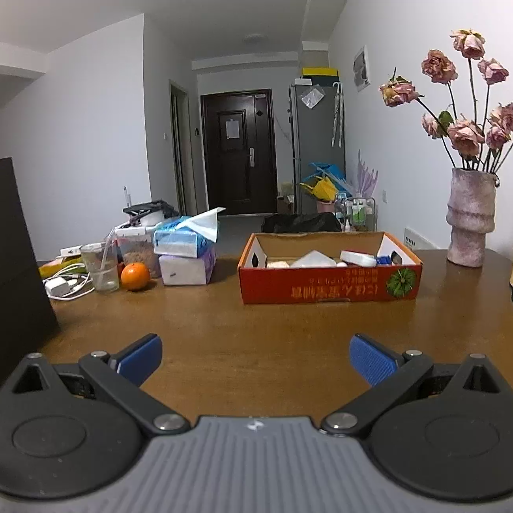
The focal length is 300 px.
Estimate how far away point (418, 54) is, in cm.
104.6
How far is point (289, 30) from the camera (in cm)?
290.9
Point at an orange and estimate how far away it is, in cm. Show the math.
Position in the image: (135, 275)
Endpoints: (133, 262), (136, 291)
Apparent size = √((136 − 133)² + (291 − 262)²) = 29 px
True size ≈ 6.2 cm
Distance from the camera = focal length × true size ÷ apparent size = 300 × 6.2 ÷ 29 = 64.1 cm
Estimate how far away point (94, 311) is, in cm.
52.1
